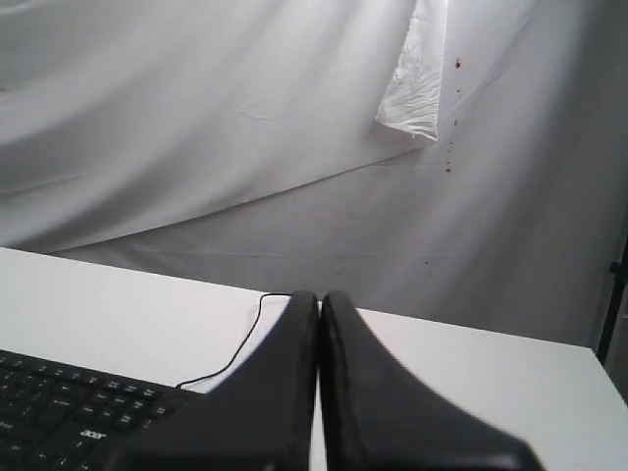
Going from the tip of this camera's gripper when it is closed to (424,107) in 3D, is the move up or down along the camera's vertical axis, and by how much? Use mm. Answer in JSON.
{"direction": "up", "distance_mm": 281}

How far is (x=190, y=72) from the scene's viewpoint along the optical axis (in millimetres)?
1204

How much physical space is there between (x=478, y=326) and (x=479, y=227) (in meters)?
0.28

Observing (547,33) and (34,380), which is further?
(547,33)

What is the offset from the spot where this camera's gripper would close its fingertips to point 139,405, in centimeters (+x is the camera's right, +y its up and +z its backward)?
(-16.3, -14.3, -33.3)

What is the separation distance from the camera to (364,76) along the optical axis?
3.751ft

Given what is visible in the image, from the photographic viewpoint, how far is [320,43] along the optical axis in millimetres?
1135

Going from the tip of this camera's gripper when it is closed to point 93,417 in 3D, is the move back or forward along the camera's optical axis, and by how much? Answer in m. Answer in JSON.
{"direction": "forward", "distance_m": 0.317}

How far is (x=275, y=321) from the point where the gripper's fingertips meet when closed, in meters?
0.58

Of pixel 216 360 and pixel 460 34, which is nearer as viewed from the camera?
pixel 216 360

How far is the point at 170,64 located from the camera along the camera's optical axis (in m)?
1.21

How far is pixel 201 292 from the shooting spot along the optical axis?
747 mm

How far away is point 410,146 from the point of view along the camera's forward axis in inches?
46.29

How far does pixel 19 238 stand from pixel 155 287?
89.0 cm

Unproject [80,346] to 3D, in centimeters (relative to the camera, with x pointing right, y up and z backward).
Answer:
(-27.6, -15.6, -57.9)

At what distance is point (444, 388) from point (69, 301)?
514mm

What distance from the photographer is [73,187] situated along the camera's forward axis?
1.34 meters

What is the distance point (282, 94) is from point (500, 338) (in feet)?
2.50

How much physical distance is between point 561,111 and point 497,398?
800 mm

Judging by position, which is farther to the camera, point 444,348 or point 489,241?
point 489,241

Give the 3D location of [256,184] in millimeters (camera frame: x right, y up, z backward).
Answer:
(-149, 81, -1269)

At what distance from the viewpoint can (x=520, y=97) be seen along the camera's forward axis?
112.5cm

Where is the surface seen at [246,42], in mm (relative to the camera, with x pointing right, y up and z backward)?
(-159, 414, -1161)

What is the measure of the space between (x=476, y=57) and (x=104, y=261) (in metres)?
1.14

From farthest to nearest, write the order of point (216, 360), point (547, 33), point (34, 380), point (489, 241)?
point (489, 241) → point (547, 33) → point (216, 360) → point (34, 380)

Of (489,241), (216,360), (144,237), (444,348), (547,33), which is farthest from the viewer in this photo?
(144,237)

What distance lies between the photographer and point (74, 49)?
4.039 ft
